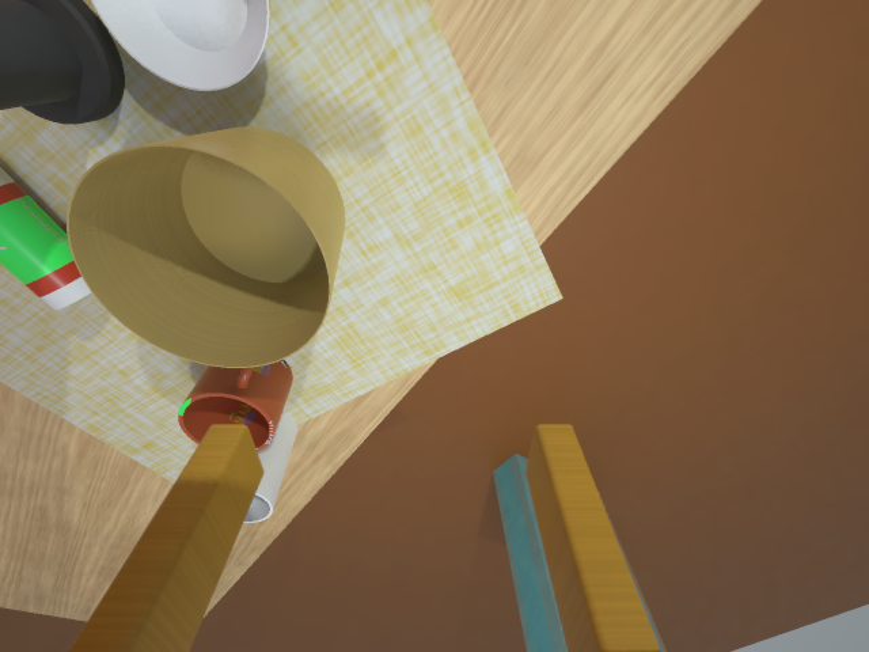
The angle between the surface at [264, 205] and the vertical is 90°.
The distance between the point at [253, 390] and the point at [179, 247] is 5.9 inches.
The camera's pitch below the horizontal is 55°.
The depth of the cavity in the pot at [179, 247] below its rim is 4.7 inches.
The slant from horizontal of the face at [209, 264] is 85°.
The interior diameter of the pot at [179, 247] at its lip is 6.1 inches.
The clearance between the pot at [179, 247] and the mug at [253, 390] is 2.3 inches.
